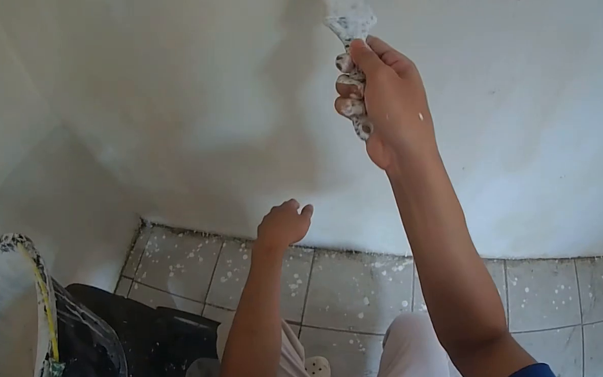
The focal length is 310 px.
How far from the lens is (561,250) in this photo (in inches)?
28.72

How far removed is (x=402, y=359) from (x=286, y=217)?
36.9cm

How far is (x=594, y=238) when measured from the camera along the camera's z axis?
0.675m

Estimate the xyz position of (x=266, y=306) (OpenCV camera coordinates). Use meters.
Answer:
(-0.045, 0.147, 0.369)

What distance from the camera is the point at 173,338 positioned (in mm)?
479

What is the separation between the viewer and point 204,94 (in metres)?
0.494

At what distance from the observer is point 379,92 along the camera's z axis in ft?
0.721

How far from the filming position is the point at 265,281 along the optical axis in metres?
0.380

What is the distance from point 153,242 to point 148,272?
11.9 centimetres

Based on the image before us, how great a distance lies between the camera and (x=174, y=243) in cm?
101.9

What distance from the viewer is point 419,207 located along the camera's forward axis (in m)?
0.243

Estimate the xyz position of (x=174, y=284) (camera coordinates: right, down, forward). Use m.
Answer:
(-0.414, 0.314, 0.927)

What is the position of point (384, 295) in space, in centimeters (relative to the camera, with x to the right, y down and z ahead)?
(23.2, 30.9, 83.3)

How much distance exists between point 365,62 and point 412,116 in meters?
0.063

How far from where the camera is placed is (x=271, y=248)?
0.417 metres

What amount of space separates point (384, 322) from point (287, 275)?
0.319 meters
